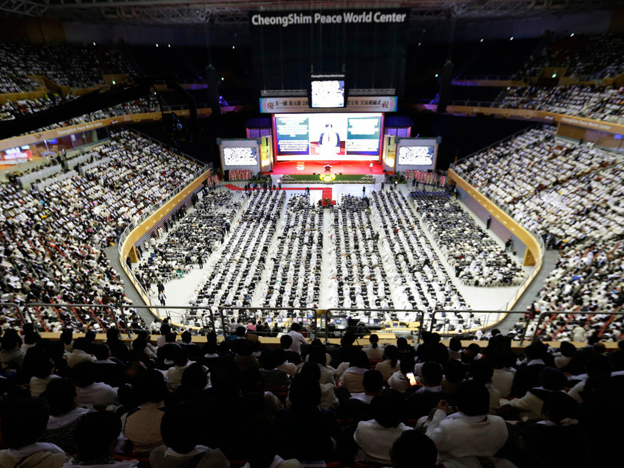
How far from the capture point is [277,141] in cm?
3767

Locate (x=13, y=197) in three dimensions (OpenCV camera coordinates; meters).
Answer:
(-14.61, -1.77, 18.13)

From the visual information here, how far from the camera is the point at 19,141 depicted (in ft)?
70.2

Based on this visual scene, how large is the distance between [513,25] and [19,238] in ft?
151

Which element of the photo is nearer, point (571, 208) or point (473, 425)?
point (473, 425)

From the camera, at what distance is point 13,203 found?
694 inches

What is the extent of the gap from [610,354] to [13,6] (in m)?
38.3

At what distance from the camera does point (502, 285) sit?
1736 centimetres

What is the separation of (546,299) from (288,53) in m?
30.6

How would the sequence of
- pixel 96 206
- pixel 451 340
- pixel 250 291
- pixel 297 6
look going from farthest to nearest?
1. pixel 297 6
2. pixel 96 206
3. pixel 250 291
4. pixel 451 340

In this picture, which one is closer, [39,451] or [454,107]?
[39,451]

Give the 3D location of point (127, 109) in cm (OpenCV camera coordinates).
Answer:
(-1566, -1053, 3106)

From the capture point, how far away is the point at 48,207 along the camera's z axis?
1901 centimetres

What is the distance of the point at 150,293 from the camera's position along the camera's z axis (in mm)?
17902

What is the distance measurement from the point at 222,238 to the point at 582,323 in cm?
1887

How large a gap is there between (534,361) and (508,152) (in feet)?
93.4

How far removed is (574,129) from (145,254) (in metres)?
30.4

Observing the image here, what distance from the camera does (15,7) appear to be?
26.7m

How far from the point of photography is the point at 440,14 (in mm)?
33918

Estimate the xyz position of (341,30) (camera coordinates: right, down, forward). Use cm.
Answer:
(276, -1863, 3279)

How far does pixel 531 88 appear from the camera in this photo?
30.8 meters

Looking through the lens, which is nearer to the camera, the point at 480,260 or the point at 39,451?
the point at 39,451

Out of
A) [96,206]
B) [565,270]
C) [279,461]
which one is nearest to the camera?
[279,461]
